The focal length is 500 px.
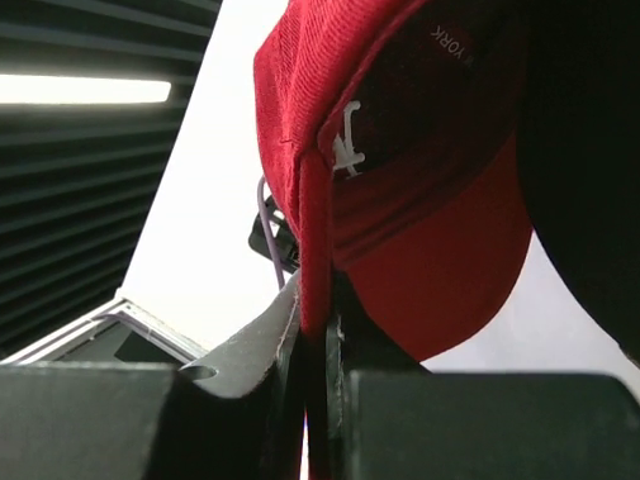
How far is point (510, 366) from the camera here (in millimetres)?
824

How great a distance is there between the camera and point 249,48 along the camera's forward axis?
31.51 inches

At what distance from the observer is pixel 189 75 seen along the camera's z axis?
2831 millimetres

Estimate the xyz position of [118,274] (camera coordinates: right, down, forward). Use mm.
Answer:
(-1346, 227, 3389)

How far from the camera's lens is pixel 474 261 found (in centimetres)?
21.0

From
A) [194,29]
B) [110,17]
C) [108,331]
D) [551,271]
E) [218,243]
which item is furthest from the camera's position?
[194,29]

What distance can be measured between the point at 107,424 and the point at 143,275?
1.027 m

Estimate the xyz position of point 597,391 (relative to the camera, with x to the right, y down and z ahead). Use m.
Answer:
(0.019, 0.011, 0.034)

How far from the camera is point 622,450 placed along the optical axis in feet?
0.102

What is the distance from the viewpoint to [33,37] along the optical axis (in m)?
1.844

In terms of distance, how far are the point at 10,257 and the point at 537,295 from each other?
8.377 ft

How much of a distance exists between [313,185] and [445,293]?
0.418ft

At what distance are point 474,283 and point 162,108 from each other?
2.885 metres

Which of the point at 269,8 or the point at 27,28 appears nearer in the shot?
the point at 269,8

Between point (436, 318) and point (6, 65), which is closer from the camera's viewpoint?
point (436, 318)

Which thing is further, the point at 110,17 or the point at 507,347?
the point at 110,17

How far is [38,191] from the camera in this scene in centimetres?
230.7

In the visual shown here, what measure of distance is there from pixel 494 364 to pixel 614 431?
87.0 centimetres

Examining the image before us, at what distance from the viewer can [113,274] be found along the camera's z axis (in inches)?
131.15

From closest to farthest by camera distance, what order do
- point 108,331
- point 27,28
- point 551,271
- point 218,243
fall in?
1. point 551,271
2. point 218,243
3. point 108,331
4. point 27,28

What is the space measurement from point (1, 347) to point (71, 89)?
1518mm

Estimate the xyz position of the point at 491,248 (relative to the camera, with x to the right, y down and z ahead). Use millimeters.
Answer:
(74, 4, 210)

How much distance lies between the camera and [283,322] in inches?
4.02
